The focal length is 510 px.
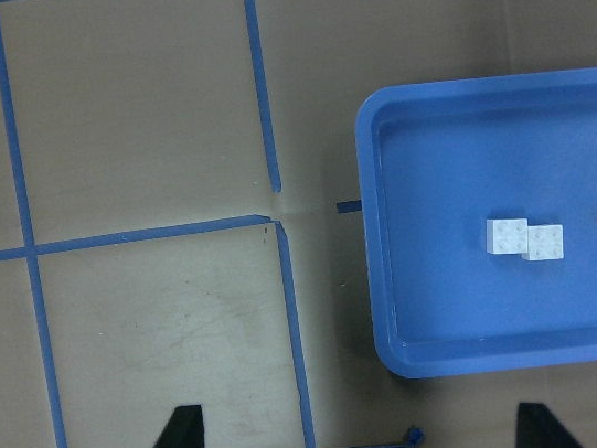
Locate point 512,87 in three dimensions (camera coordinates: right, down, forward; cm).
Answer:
(19.1, -12.2, 44.8)

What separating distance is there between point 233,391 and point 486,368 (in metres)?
0.240

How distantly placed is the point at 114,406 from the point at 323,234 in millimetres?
264

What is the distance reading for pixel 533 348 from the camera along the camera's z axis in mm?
465

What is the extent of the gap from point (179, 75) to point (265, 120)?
9.1 centimetres

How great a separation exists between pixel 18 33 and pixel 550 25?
0.502 m

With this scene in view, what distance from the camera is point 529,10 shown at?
18.72 inches

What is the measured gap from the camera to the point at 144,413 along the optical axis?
19.85 inches

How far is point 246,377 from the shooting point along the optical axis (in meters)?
0.499

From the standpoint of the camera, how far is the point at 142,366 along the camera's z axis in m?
0.502

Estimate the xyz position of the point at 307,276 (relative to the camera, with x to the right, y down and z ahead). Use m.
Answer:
(0.009, 0.051, 0.494)

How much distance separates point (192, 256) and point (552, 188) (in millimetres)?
352

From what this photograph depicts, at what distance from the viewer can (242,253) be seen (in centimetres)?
49.5

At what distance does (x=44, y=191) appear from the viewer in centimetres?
49.9

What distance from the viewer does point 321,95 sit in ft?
1.595

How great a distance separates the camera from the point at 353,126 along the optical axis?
48.6 centimetres

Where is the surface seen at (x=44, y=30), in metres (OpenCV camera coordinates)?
(-0.238, -0.182, 0.492)

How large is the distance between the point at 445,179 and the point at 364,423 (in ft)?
0.820
